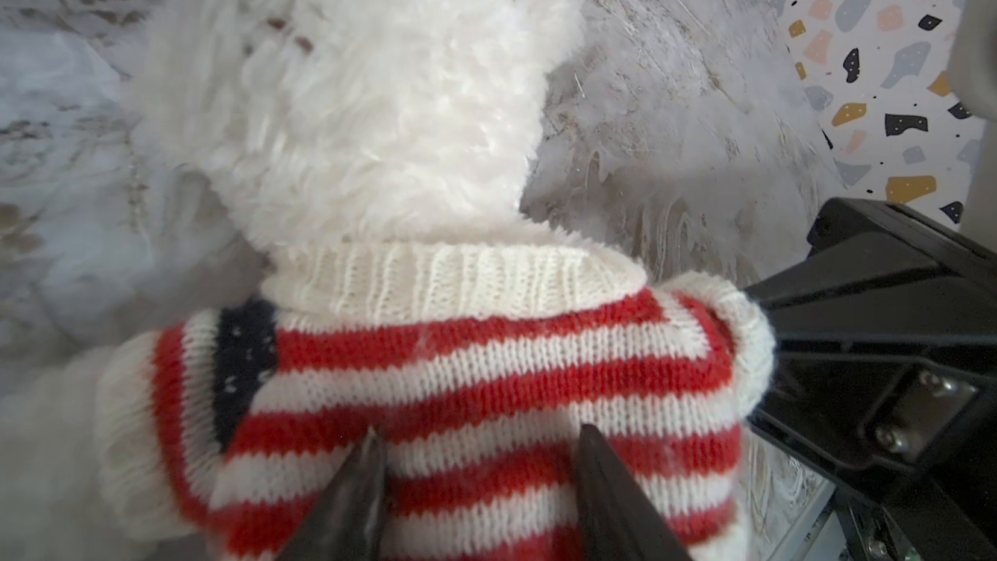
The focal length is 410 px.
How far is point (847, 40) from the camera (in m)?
0.589
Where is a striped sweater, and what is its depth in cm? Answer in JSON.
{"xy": [473, 349], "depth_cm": 9.2}
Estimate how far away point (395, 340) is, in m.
0.092
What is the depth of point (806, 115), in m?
0.541
